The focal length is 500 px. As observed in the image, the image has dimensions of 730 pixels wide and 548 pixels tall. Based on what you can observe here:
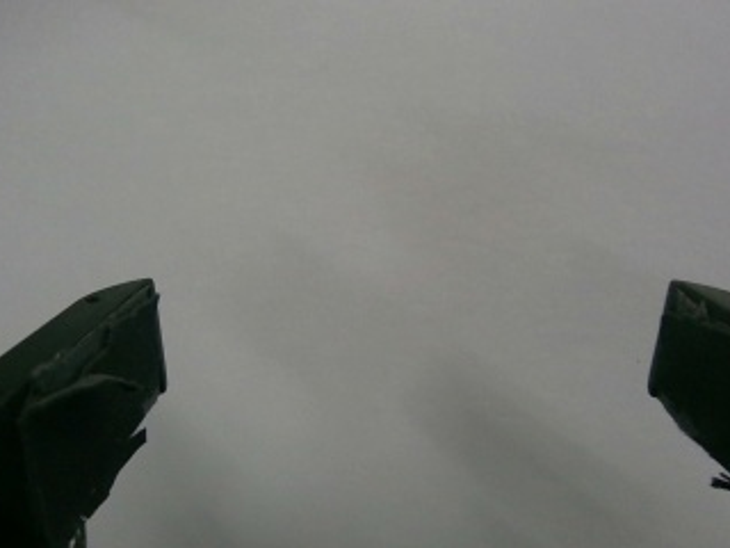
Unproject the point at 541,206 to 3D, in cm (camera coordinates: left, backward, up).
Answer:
(-6.2, -17.5, 2.4)

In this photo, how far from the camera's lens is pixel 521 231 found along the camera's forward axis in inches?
6.78

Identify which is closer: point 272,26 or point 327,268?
point 327,268

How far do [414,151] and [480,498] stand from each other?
123 mm

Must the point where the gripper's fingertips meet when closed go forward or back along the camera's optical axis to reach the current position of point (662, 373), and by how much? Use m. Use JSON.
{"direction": "back", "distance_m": 0.029}

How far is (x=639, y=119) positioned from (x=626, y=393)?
0.338 feet

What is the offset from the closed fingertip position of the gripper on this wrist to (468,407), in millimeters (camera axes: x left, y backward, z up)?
(-24, -39, -34)

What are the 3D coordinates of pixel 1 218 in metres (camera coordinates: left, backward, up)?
(0.153, -0.204, 0.024)

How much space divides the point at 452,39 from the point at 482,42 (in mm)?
13

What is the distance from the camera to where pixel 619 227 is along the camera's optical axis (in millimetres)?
168

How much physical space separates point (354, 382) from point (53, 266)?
0.129 meters

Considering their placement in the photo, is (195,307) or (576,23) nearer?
(195,307)

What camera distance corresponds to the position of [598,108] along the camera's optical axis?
0.189 metres

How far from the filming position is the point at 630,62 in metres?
0.196

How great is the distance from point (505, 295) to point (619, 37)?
0.409ft

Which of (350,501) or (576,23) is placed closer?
(350,501)

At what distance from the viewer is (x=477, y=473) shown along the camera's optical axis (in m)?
0.144

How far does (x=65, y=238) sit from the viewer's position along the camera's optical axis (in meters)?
0.196

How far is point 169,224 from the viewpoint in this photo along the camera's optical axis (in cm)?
19.2

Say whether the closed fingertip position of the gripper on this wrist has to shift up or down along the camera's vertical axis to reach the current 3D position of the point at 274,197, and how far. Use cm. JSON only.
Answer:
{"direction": "up", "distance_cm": 3.6}

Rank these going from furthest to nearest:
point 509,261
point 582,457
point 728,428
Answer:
point 509,261, point 582,457, point 728,428

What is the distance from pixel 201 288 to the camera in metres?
0.179

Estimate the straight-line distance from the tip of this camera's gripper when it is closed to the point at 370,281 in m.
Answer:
0.060

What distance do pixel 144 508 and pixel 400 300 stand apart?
4.06 inches

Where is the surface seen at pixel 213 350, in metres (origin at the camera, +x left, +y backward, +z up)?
(0.052, -0.169, -0.026)

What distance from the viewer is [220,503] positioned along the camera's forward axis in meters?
0.149

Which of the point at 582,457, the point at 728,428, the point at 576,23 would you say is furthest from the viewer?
the point at 576,23
